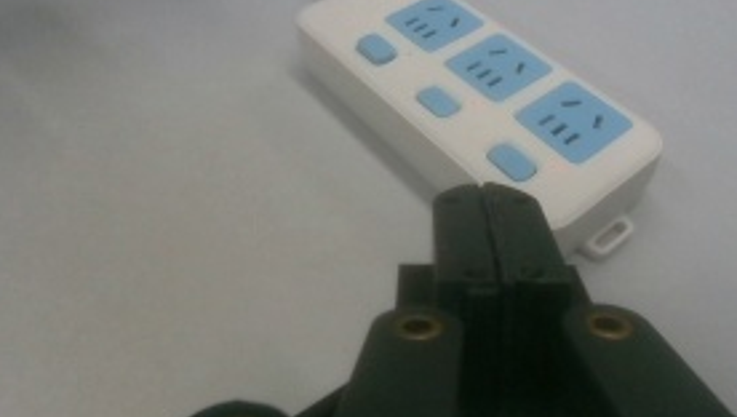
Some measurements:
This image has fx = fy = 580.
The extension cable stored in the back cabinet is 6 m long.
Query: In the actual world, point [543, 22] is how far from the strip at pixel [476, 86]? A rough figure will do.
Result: 10 centimeters
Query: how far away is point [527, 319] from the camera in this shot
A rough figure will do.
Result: 8 centimeters
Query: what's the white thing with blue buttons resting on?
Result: a pale, plain surface
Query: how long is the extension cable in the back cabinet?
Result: It is 6 m long.
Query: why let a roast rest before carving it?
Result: Resting helps the meat hold on to its juices when it's cut.
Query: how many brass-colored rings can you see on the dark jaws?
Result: There are two brass-colored rings.
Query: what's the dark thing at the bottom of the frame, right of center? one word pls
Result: gripper
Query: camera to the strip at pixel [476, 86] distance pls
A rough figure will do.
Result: 23 centimeters
